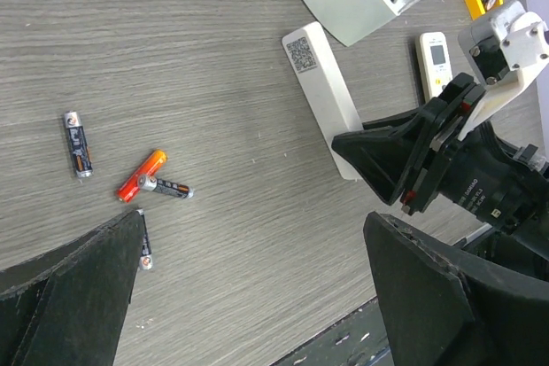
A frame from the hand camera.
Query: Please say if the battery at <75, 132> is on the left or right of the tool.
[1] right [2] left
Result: [2] left
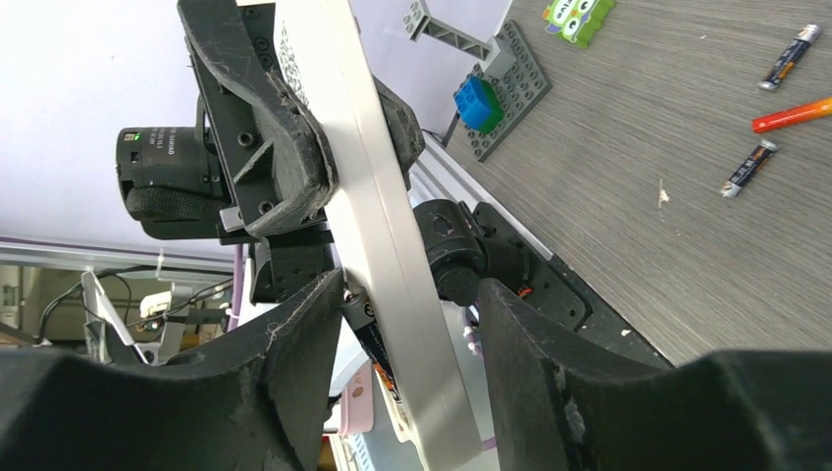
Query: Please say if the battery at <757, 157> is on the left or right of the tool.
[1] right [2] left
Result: [1] right
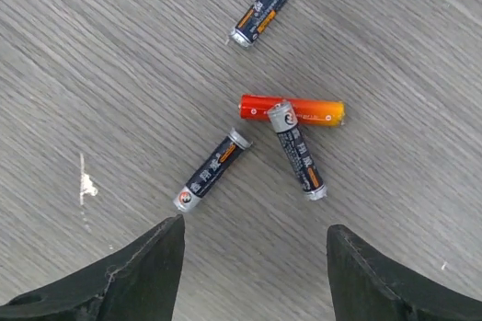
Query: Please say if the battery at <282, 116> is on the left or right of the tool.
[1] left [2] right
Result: [2] right
